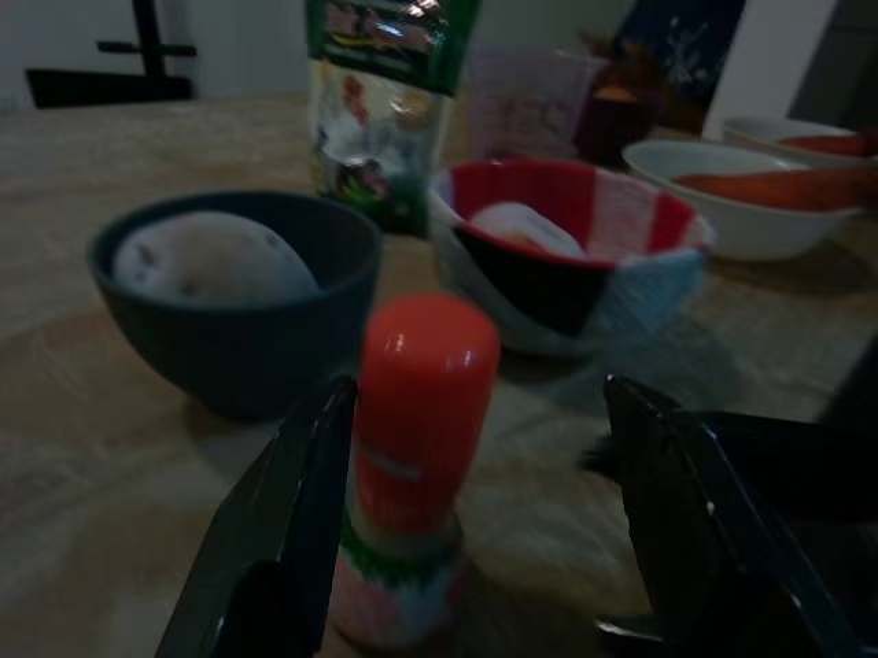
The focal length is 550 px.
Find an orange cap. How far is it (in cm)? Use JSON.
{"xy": [431, 355], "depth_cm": 10.5}
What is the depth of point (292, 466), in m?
0.077
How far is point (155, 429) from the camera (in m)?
0.207
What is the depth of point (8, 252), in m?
0.303
